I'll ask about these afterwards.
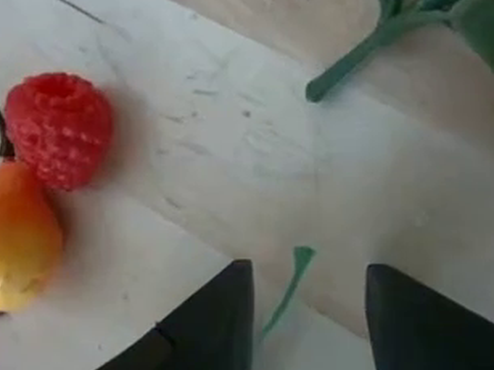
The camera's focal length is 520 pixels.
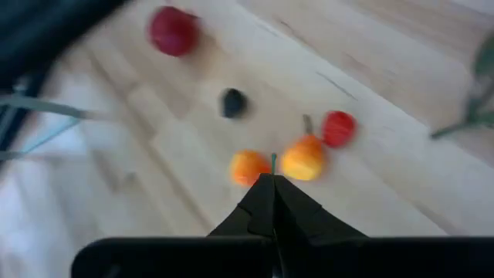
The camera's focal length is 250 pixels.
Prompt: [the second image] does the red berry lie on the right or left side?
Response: right

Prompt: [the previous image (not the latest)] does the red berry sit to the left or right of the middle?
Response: left

